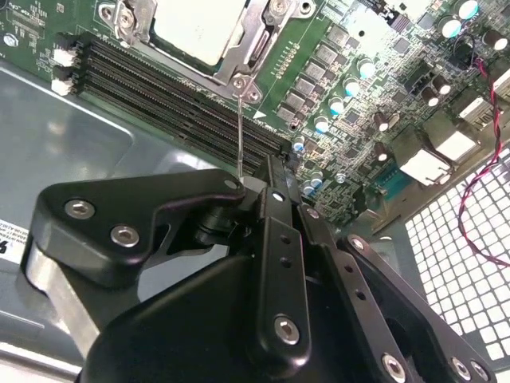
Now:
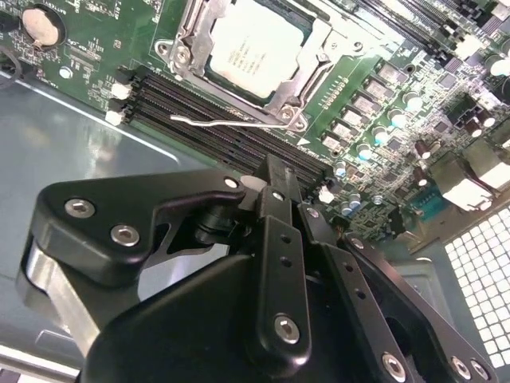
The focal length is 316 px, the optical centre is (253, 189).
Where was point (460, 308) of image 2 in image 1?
[414, 285]
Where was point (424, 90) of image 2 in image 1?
[378, 56]
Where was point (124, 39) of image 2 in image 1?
[67, 3]
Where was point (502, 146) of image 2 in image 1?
[461, 117]
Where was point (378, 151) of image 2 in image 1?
[337, 124]
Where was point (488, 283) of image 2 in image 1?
[442, 257]
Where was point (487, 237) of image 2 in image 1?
[444, 211]
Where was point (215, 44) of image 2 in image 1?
[157, 6]
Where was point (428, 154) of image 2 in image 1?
[385, 125]
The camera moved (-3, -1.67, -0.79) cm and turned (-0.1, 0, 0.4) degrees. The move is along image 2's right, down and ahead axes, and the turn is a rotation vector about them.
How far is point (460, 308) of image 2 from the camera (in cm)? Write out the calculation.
Same point in image 1: (414, 285)
Lens distortion: small
Corrected for the turn = (414, 285) rotated by (0.1, 0, -0.4) degrees = (415, 283)
Parallax in x = 415 - 460 = -45 px
Pixels from centre = 415 - 253 = 162 px
Depth = (focal length · move right - pixels from centre · move ahead) / parallax = (316 · (-3) - 162 · (-0.79)) / (-45) = (-948 - (-127.98)) / (-45) = -820.02 / (-45) = 18.2 cm
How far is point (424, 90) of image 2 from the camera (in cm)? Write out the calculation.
Same point in image 1: (378, 56)
Lens distortion: small
Corrected for the turn = (378, 56) rotated by (0.1, 0, -0.4) degrees = (377, 54)
Parallax in x = 377 - 424 = -47 px
Pixels from centre = 377 - 253 = 124 px
Depth = (focal length · move right - pixels from centre · move ahead) / parallax = (316 · (-3) - 124 · (-0.79)) / (-47) = (-948 - (-97.96)) / (-47) = -850.04 / (-47) = 18.1 cm
